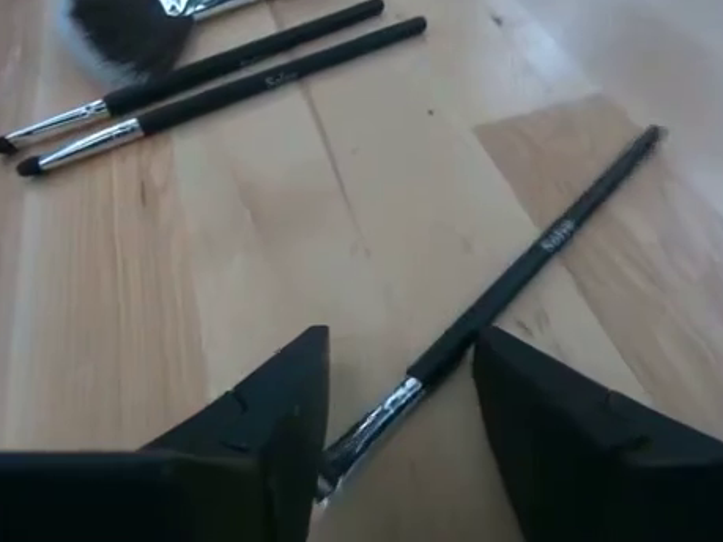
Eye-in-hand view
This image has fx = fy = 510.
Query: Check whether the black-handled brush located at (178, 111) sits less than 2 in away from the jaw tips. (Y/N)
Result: N
